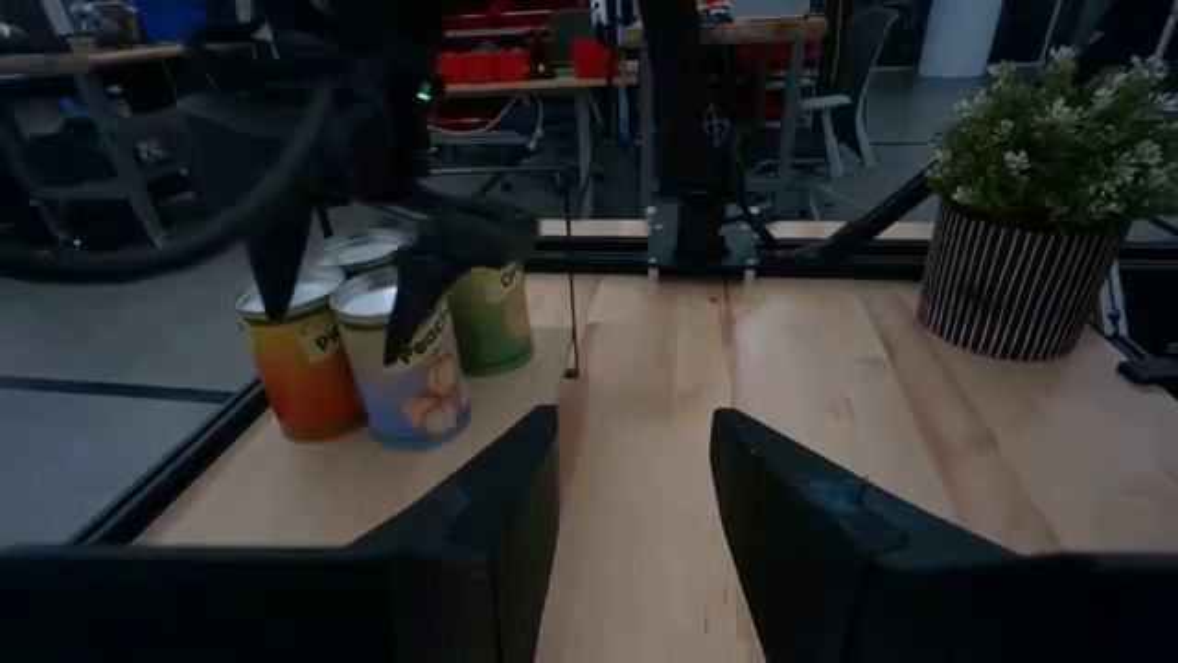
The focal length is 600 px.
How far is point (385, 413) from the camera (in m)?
0.37
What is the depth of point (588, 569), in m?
0.34
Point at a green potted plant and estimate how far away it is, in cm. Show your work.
Position in the image: (1053, 168)
Edge pixels: (1039, 357), (1065, 49)
Size in the image = √((1065 - 1039)² + (357 - 49)²) = 309 px
Physical size ≈ 24.1 cm
Depth = focal length × physical size / size in the image = 600 × 24.1 / 309 = 46.8 cm
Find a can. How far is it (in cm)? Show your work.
Position in the image: (415, 395)
Edge pixels: (354, 373), (455, 342)
Size in the image = √((455 - 354)² + (373 - 342)²) = 106 px
Physical size ≈ 6.1 cm
Depth = focal length × physical size / size in the image = 600 × 6.1 / 106 = 34.5 cm
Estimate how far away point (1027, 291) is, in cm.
47.2
